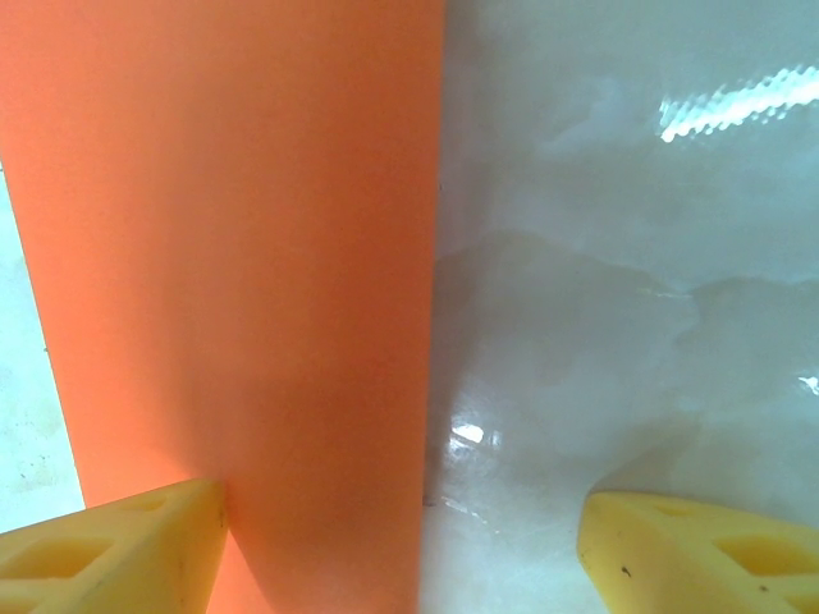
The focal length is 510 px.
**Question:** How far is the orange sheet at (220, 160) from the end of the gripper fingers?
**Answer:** Looks like 2.6 inches.

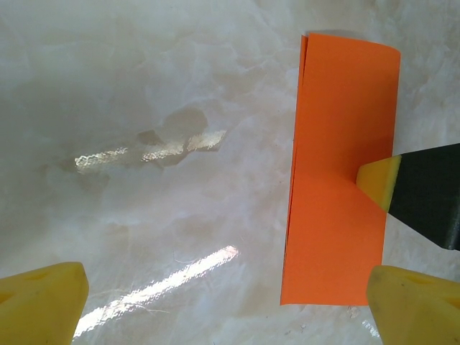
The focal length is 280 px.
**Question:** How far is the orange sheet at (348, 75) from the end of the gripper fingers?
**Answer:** Looks like 7.8 inches.

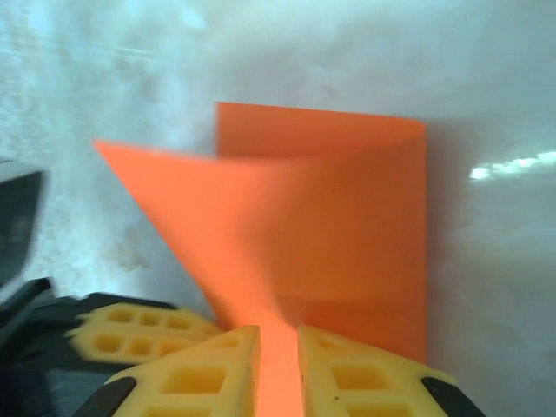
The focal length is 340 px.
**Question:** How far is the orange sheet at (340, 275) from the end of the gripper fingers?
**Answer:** Looks like 1.0 inches.

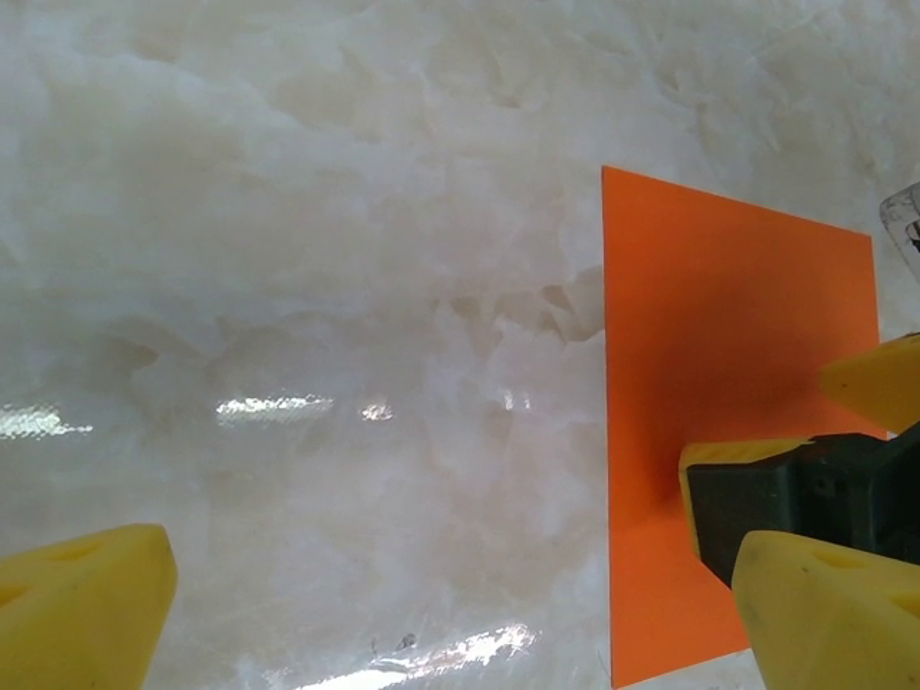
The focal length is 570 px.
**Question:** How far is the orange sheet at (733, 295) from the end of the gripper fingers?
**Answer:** Looks like 7.9 inches.

